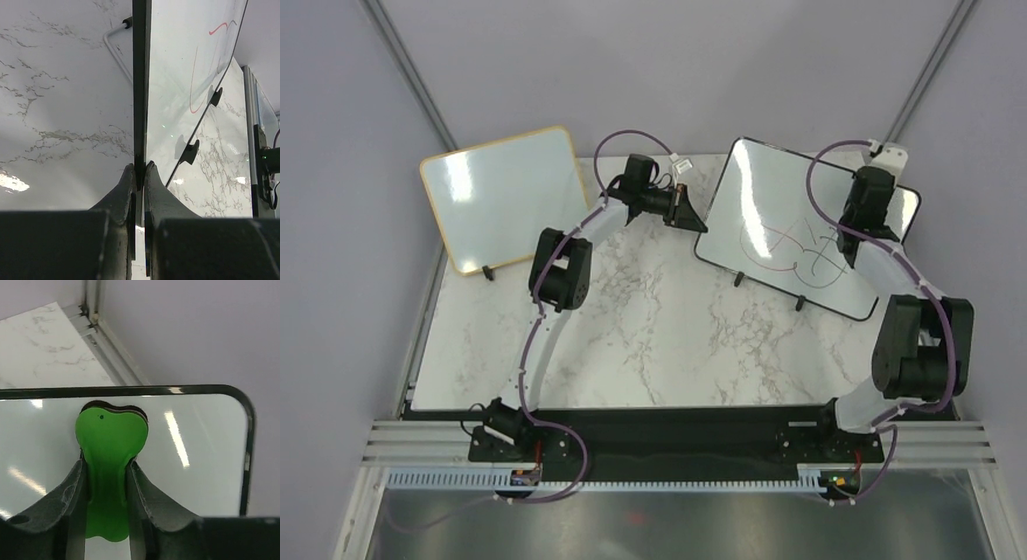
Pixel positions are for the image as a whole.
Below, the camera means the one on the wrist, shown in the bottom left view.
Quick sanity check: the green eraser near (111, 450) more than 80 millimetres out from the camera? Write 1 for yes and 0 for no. 1
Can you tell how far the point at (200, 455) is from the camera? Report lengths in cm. About 16.6 centimetres from the camera.
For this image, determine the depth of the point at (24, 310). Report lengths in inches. That's 16.5 inches.
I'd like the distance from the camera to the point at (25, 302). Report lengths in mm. It's roughly 409 millimetres from the lens.
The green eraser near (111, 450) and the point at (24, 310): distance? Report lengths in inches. Around 15.1 inches, point to point.
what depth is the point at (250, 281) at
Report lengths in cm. Depth: 24.9 centimetres.
